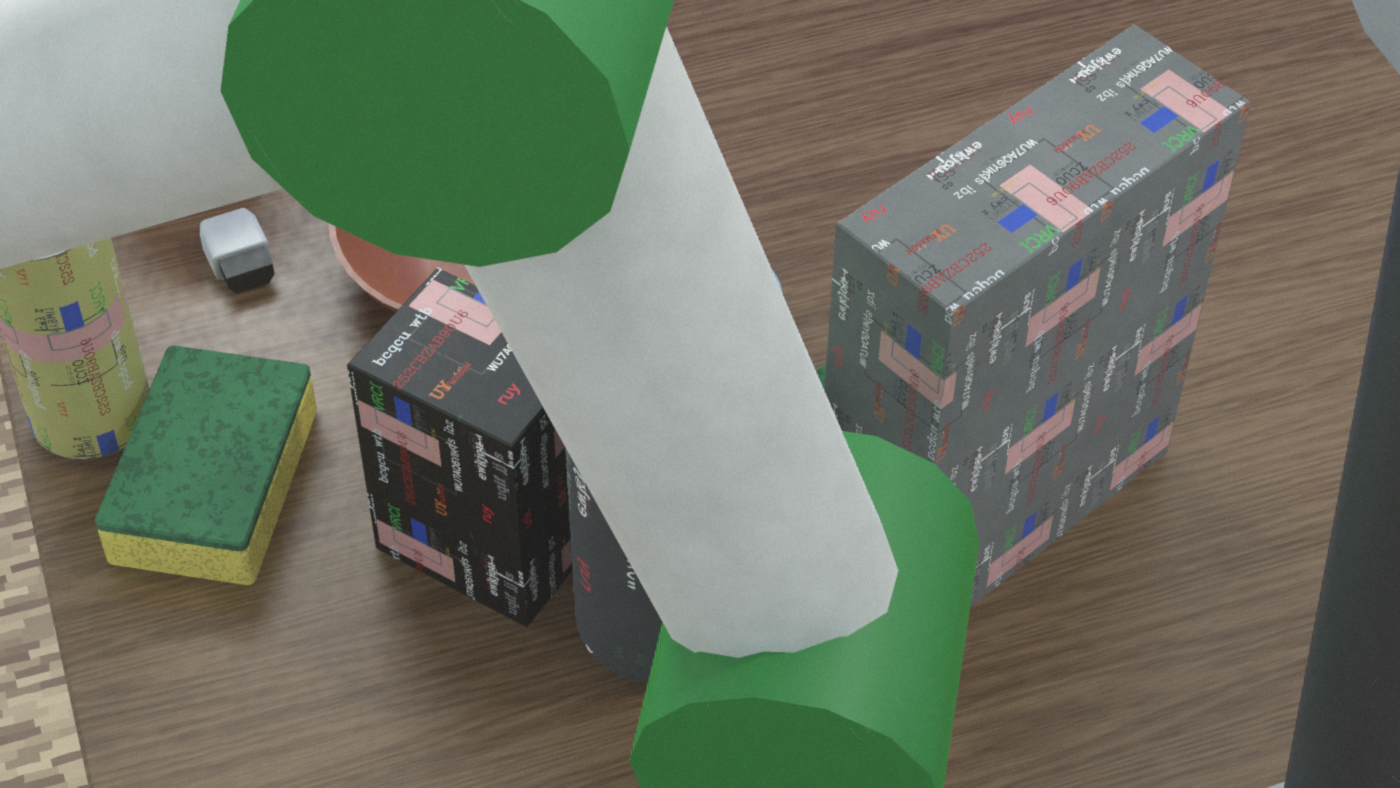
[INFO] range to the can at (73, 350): 1017 millimetres.
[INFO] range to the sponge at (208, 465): 1034 millimetres.
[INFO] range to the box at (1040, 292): 890 millimetres.
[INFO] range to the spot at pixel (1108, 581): 1036 millimetres.
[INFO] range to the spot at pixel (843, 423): 951 millimetres.
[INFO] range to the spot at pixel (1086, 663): 1010 millimetres.
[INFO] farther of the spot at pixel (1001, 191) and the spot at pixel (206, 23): The spot at pixel (1001, 191).
